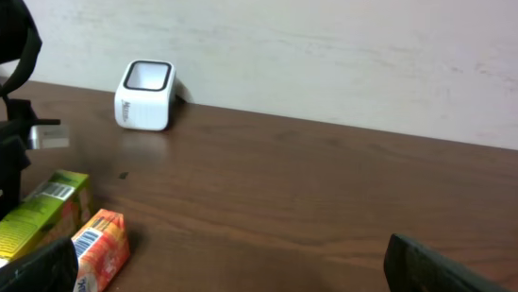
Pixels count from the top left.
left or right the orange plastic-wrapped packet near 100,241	Left.
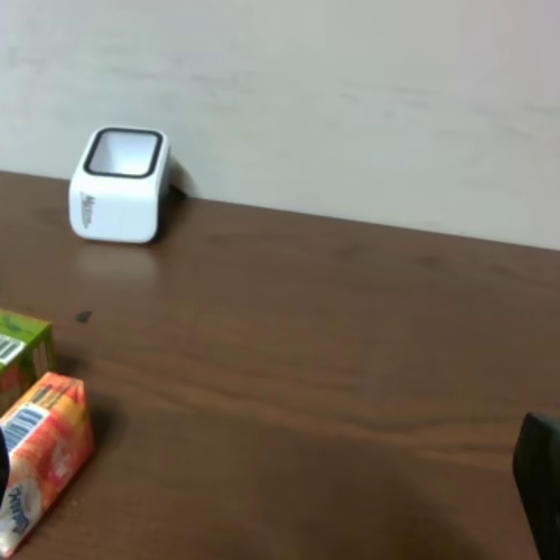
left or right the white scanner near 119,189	Left.
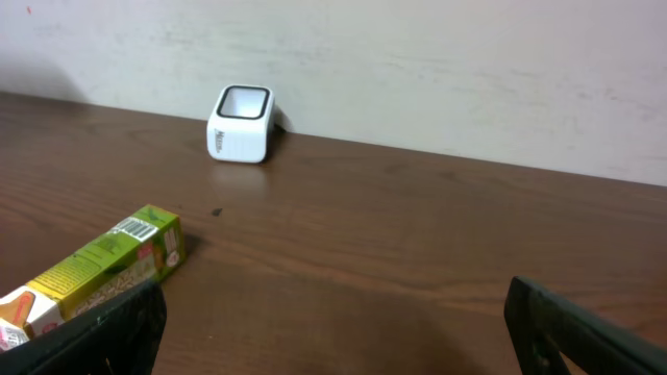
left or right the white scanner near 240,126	Left.
